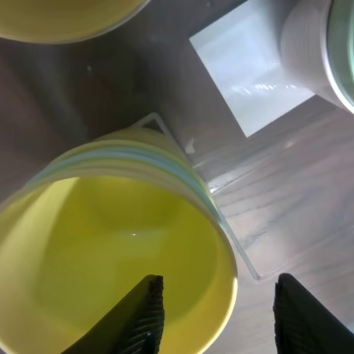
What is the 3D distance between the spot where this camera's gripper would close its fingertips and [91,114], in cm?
14.8

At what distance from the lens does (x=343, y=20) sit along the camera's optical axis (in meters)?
0.095

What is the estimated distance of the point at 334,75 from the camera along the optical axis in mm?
110

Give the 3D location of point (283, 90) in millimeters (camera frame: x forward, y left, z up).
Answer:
(204, -70, 57)

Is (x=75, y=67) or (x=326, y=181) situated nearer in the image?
(x=75, y=67)

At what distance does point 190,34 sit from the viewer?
19.2cm

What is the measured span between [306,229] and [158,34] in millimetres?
176

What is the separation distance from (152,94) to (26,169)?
9.5 centimetres

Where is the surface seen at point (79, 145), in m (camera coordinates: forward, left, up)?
(0.213, 0.062, 0.020)

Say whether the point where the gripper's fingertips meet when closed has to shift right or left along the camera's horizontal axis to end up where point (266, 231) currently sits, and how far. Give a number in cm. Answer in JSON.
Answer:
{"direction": "right", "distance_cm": 5.9}

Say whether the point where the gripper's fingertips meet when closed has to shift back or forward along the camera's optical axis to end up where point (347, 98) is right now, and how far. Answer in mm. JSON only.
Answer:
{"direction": "forward", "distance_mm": 19}

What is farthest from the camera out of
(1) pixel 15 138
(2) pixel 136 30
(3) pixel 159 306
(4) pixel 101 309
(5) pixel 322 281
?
(5) pixel 322 281

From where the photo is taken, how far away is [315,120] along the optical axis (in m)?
0.212

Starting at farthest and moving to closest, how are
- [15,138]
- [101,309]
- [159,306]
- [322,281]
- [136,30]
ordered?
[322,281] > [15,138] > [136,30] > [101,309] > [159,306]

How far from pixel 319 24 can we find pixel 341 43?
19mm

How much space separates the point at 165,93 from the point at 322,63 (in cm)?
10.8

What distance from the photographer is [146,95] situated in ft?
0.667

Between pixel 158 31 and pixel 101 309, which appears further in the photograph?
pixel 158 31

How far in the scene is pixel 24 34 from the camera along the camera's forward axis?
124 millimetres

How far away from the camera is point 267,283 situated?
0.257 m

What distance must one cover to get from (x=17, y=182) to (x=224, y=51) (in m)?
0.158

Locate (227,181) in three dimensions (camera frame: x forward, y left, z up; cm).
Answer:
(22.5, -3.6, -0.3)

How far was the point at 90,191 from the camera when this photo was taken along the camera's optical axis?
198 millimetres

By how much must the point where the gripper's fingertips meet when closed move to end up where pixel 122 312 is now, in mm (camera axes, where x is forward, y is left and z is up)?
(-22, 22, 4)

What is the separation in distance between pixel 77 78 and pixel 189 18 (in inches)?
2.99

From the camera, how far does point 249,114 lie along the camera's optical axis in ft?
0.685

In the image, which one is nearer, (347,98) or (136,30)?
(347,98)
